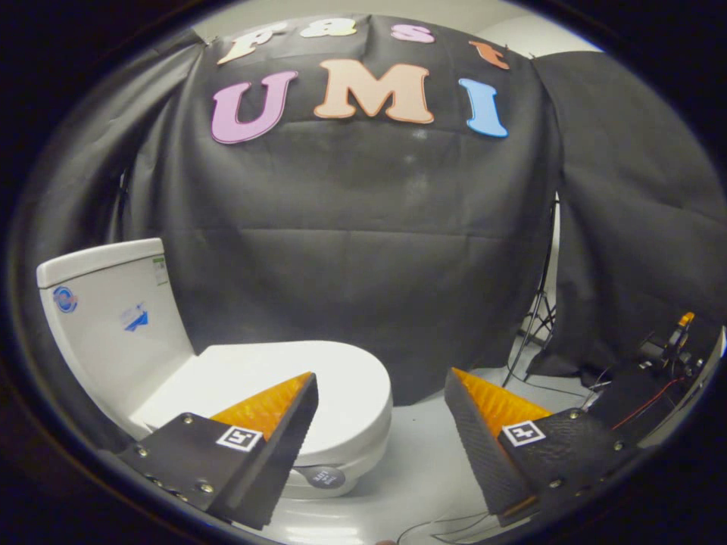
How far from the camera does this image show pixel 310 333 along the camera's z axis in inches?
29.49

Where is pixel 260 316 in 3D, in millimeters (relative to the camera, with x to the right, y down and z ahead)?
(-331, 156, 739)

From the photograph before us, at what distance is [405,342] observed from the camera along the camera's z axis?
75.1 centimetres

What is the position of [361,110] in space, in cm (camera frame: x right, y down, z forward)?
(-1.9, -57.2, 61.1)

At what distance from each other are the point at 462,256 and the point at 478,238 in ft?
0.274

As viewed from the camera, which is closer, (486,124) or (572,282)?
(486,124)

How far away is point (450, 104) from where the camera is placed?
61.2 centimetres

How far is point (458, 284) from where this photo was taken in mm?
720

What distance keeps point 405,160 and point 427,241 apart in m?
0.286

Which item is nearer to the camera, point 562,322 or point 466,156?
point 466,156

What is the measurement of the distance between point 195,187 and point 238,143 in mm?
222

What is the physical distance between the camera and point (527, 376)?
0.812m

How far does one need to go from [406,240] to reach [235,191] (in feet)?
1.811

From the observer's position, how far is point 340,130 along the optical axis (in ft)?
2.064

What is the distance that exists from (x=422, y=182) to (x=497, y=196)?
25.2 cm

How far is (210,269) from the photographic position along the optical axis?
703mm

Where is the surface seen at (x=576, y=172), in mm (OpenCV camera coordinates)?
(839, -481, 639)

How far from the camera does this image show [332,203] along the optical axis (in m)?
0.674

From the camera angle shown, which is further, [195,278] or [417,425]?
[195,278]

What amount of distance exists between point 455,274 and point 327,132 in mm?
628

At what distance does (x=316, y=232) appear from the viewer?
2.253 feet
